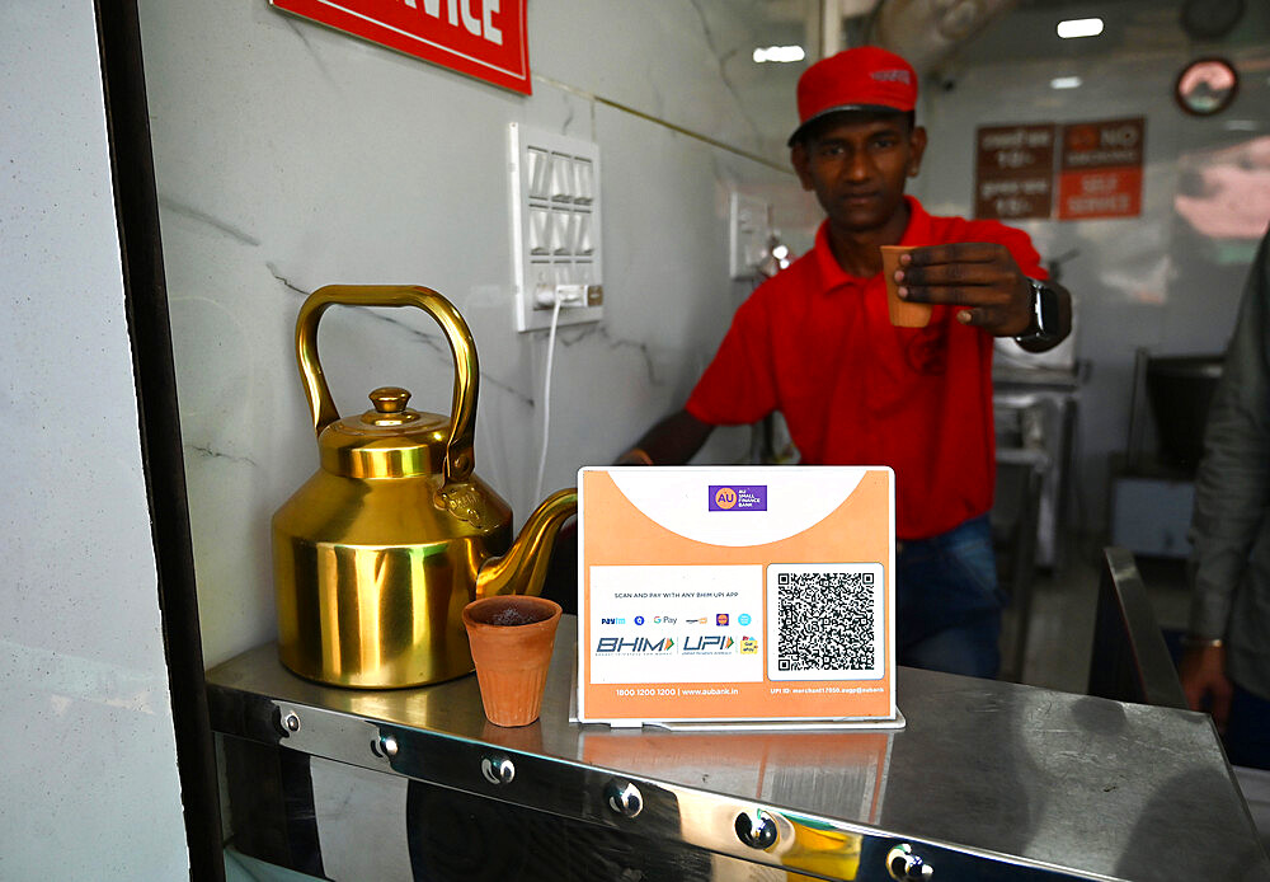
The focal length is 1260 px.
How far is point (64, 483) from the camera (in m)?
0.81
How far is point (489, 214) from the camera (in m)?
1.28
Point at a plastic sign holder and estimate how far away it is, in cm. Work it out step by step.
Position in the image: (737, 596)
Endpoints: (579, 594), (892, 599)
Apparent span = sqrt((892 - 579)**2 + (599 - 594)**2) = 313 px
True span ~ 22.1 cm
Depth = focal length * true span / apparent span = 1260 * 22.1 / 313 = 89.0 cm
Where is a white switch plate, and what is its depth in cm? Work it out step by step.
Position in the image: (554, 226)
Endpoints: (549, 132), (559, 323)
Apparent span = sqrt((559 - 549)**2 + (323 - 132)**2) = 191 px
True span ~ 20.8 cm
Depth = focal length * true span / apparent span = 1260 * 20.8 / 191 = 137.2 cm
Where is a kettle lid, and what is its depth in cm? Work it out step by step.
Position in the image: (385, 440)
Endpoints: (319, 447), (448, 432)
Apparent span = sqrt((448 - 319)**2 + (447 - 432)**2) = 130 px
True span ~ 9.5 cm
Depth = focal length * true span / apparent span = 1260 * 9.5 / 130 = 92.1 cm
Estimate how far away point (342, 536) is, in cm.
89.5
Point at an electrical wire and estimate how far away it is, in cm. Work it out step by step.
Position in the image: (546, 398)
Endpoints: (539, 497), (556, 296)
Apparent span = sqrt((556 - 539)**2 + (497 - 296)**2) = 202 px
True span ~ 22.3 cm
Depth = focal length * true span / apparent span = 1260 * 22.3 / 202 = 139.1 cm
